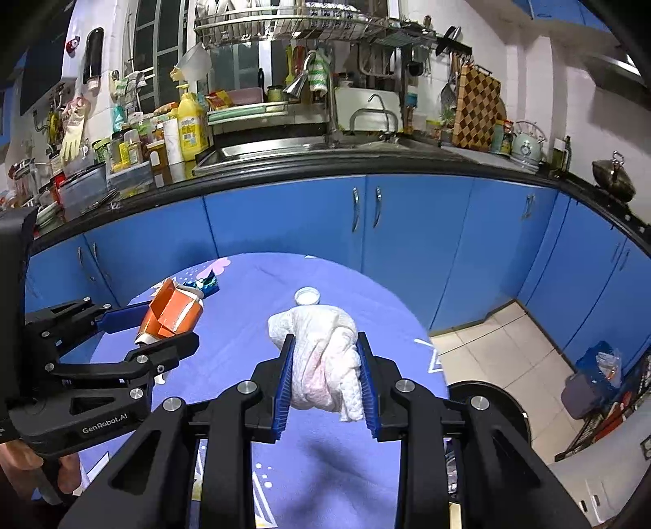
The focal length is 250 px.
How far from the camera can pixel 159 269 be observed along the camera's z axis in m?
0.54

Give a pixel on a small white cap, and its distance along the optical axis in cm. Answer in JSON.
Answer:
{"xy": [307, 296], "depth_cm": 41.2}

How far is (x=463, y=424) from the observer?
5.9 cm

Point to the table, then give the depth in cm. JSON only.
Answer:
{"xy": [325, 467], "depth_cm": 20.8}

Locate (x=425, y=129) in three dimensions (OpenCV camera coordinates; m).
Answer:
(0.463, -0.677, 0.937)

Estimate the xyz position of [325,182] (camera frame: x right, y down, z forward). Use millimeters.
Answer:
(2, -209, 528)

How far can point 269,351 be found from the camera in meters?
0.34

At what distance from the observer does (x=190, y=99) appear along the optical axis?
57.9cm

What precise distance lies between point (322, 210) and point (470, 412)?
0.55m

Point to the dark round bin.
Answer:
[507, 409]

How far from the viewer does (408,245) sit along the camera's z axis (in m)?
0.70

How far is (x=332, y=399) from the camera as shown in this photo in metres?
0.10

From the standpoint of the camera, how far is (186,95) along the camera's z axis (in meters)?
0.56

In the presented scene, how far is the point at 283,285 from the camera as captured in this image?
1.493 ft

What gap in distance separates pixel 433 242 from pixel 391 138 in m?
0.51

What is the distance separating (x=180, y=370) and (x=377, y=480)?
0.29m

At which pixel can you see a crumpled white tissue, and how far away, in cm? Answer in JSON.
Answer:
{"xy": [321, 358], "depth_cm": 10.1}

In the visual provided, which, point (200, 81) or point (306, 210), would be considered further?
point (200, 81)

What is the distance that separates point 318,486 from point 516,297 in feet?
5.00

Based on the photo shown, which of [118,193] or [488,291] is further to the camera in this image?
[488,291]

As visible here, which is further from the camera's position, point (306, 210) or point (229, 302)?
point (306, 210)
